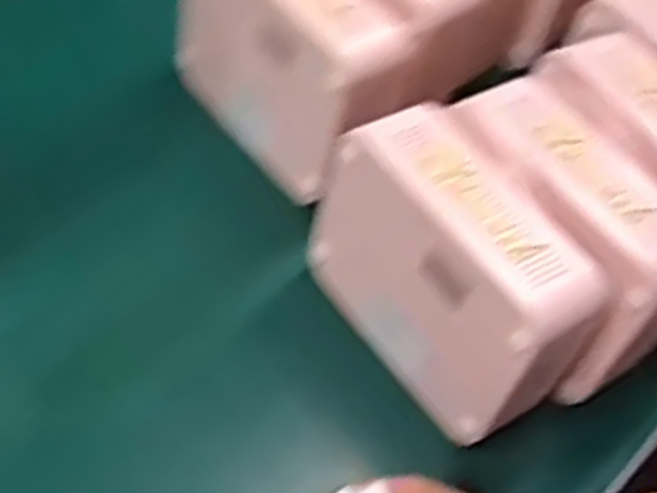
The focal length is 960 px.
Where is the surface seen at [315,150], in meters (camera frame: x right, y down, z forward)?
(-0.007, -0.046, 0.483)

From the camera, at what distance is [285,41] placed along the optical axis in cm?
46.9

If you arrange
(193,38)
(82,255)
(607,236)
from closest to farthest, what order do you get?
(607,236) → (82,255) → (193,38)

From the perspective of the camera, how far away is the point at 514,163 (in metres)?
0.416

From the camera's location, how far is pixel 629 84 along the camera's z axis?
1.520 feet

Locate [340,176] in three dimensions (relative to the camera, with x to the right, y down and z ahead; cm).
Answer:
(0.5, -3.0, 43.3)

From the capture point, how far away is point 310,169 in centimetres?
49.4

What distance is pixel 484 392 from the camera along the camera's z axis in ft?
1.339

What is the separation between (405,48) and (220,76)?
112 mm

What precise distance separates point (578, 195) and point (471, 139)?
0.164 feet

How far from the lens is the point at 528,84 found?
45.4 cm

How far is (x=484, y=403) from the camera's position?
0.411 meters

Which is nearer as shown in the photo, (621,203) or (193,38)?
(621,203)

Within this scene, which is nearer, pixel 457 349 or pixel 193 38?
pixel 457 349

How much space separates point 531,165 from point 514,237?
3.9cm

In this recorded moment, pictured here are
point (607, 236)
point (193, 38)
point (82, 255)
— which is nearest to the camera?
point (607, 236)

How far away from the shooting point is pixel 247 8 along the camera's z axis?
481 mm

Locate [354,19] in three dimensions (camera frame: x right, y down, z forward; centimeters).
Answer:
(1.1, -10.5, 46.6)

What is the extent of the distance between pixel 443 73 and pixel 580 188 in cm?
17.2

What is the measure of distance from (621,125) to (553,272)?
0.090 m

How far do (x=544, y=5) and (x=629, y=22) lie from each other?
82 millimetres

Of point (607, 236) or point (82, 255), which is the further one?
point (82, 255)

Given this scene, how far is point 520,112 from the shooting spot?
44.1cm
